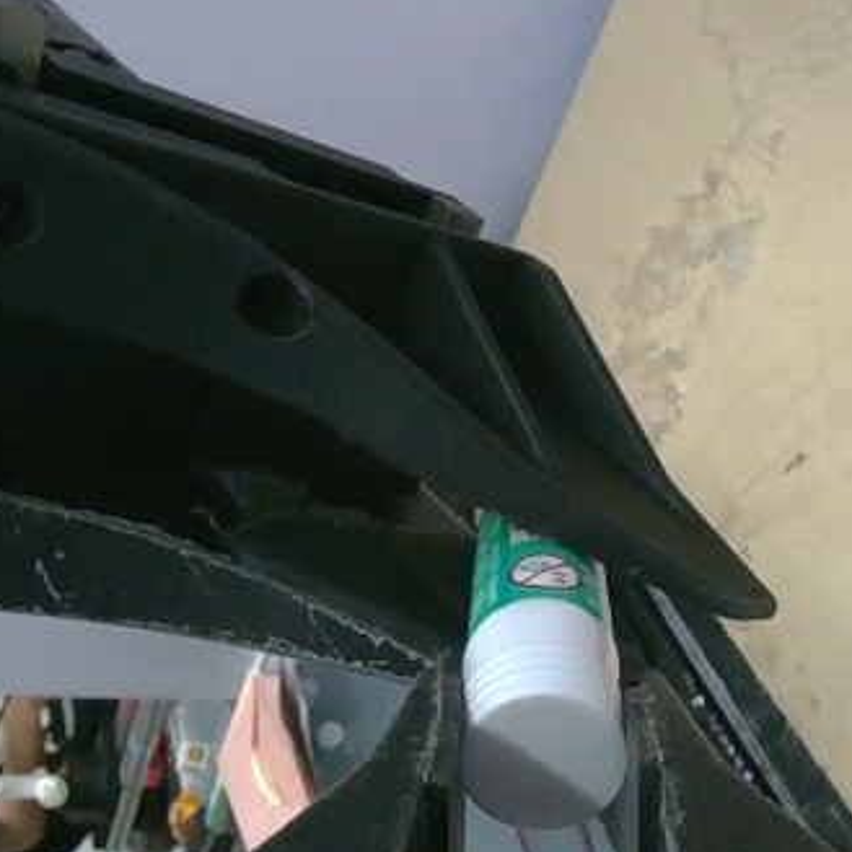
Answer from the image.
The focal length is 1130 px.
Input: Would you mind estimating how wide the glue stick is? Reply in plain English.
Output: To grasp the glue stick, the gripper must open about 1.8 centimetres.
